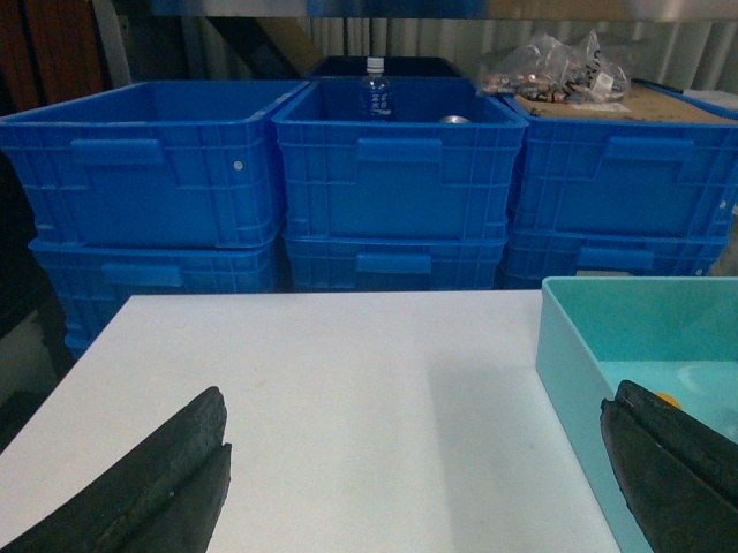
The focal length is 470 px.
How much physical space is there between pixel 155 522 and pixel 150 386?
0.440 meters

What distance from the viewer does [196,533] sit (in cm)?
8.8

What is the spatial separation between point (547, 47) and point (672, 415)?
0.827m

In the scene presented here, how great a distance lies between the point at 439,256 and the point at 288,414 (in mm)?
318

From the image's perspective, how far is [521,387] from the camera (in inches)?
18.01

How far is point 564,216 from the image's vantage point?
0.659 metres

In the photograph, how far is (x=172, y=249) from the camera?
0.602 metres

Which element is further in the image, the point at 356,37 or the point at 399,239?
the point at 356,37

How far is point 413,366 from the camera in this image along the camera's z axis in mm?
489

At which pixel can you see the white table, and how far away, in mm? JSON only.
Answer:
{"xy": [346, 369], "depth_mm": 486}

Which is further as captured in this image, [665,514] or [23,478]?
[23,478]

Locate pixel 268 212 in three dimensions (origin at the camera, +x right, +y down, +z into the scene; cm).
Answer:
(-14.6, -9.9, 60.9)

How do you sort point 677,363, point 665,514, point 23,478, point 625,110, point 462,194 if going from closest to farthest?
point 665,514 < point 23,478 < point 677,363 < point 462,194 < point 625,110

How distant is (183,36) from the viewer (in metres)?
1.113

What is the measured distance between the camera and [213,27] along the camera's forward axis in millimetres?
1266

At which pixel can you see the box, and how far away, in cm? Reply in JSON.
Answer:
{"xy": [577, 346], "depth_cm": 36.5}

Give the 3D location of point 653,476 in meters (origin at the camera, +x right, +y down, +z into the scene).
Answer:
(0.052, 0.036, 0.088)

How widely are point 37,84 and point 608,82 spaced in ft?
3.269

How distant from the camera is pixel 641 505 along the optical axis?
0.093m
